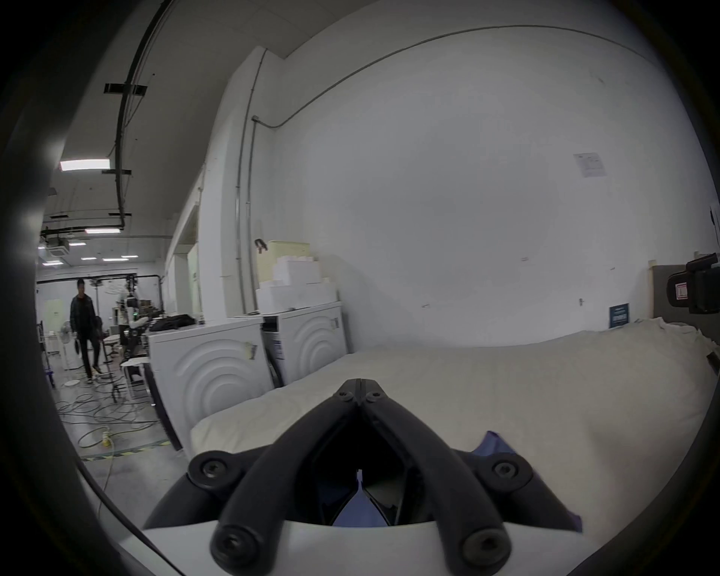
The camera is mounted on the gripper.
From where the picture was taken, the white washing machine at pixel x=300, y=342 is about 1167 millimeters away.
